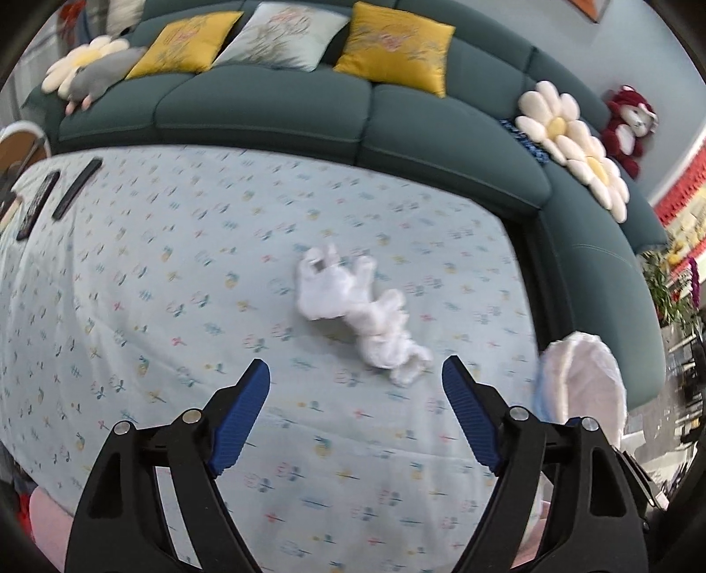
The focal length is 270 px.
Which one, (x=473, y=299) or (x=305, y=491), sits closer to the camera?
(x=305, y=491)

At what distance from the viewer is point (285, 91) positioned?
636 millimetres

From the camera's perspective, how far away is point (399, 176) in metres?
0.769

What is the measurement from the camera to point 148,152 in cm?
34.0

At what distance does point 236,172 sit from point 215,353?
27.2 cm

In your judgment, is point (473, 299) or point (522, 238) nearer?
point (473, 299)

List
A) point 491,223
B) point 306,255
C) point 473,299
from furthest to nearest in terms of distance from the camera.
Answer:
point 491,223
point 473,299
point 306,255

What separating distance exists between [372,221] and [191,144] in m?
0.717

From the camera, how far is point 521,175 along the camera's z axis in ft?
2.413

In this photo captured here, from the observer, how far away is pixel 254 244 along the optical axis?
30.3 cm

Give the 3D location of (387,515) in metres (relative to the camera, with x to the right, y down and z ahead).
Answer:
(0.032, 0.215, 0.187)

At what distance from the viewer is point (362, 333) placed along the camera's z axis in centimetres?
25.0

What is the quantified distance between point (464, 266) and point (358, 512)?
33.0 centimetres

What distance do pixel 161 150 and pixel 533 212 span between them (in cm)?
109.2

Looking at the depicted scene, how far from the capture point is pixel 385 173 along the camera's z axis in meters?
0.768

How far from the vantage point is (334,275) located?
277 millimetres

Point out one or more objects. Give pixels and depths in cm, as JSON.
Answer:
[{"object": "crumpled white tissue wad", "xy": [362, 313], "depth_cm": 24.5}, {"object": "light blue floral tablecloth", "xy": [177, 308], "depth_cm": 24.3}]

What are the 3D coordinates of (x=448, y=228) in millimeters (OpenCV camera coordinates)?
(144, -88, 390)
